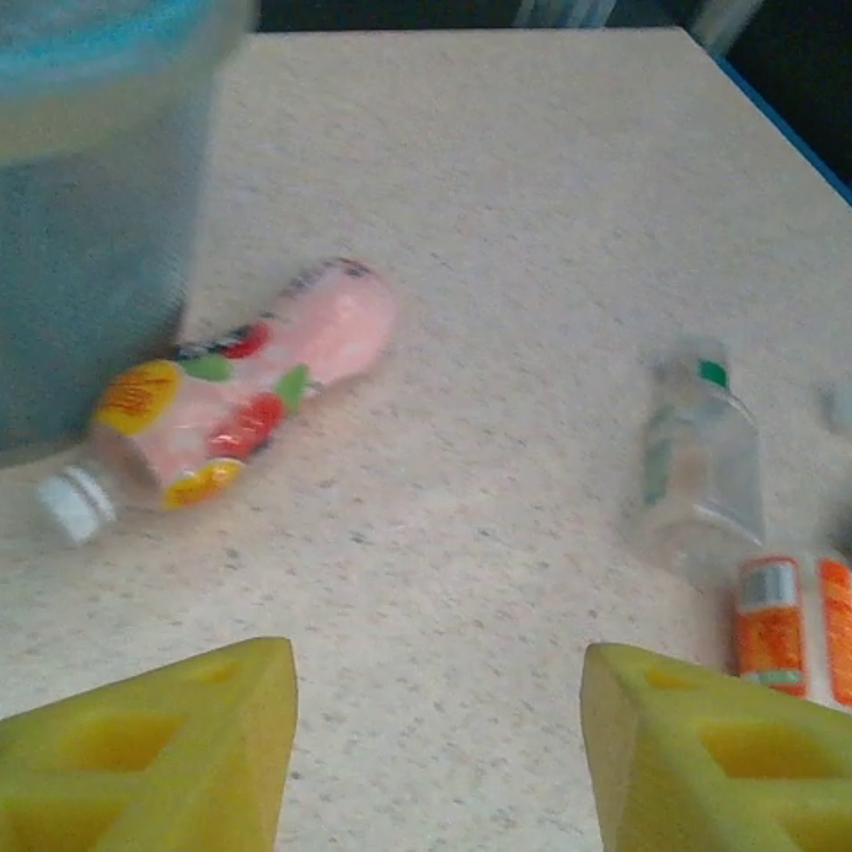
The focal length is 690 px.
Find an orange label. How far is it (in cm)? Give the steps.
Pixel: (141, 391)
Edges: (110, 426), (168, 362)
Size in the image = sqrt((168 - 110)^2 + (426 - 362)^2) = 86 px
Real size ≈ 3.8 cm
Depth = focal length * real size / size in the image = 690 * 3.8 / 86 = 30.5 cm
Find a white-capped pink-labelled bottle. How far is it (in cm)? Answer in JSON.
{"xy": [185, 418], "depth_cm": 29.9}
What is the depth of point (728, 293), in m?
0.57
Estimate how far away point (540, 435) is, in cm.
43.4
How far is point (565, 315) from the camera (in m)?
0.50
